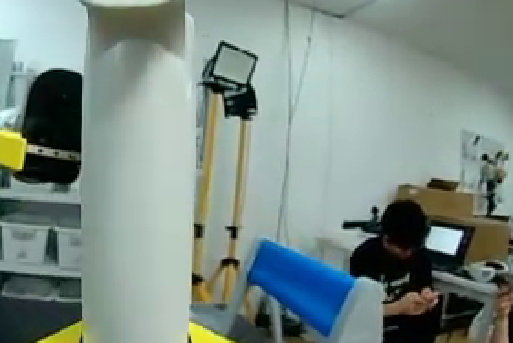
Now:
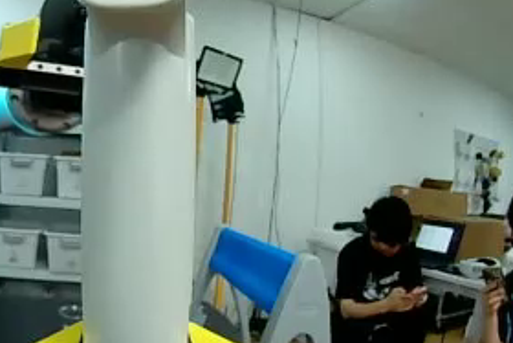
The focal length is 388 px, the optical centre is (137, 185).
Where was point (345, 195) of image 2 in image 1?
[353, 194]
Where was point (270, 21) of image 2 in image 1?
[283, 17]
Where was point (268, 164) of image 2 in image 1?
[278, 161]
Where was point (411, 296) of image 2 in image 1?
[423, 300]
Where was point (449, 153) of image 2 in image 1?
[456, 153]
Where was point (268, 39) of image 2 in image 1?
[281, 36]
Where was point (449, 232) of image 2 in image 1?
[458, 234]
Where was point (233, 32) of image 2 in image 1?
[247, 27]
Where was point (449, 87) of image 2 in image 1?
[458, 88]
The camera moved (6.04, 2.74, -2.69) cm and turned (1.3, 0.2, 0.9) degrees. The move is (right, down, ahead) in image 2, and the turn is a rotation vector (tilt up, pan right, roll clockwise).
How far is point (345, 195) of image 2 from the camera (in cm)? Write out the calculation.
In image 1: (353, 194)
Lens distortion: too large to triangulate
Estimated depth ≈ 295.5 cm
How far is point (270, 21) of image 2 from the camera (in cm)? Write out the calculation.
In image 1: (283, 17)
Lens distortion: too large to triangulate
Estimated depth ≈ 286.4 cm
